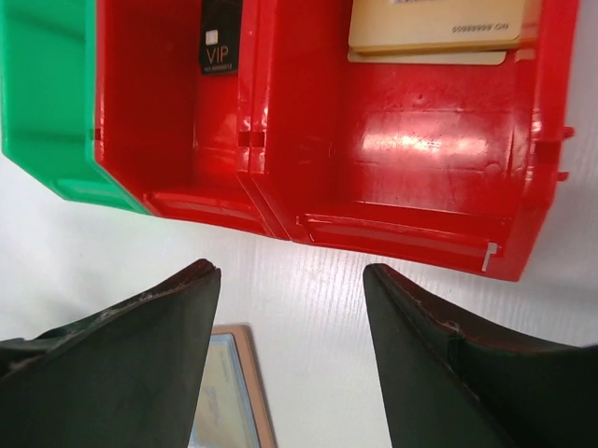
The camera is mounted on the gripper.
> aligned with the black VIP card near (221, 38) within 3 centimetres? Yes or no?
no
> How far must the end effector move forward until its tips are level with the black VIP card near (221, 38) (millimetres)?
The black VIP card near (221, 38): 184 millimetres.
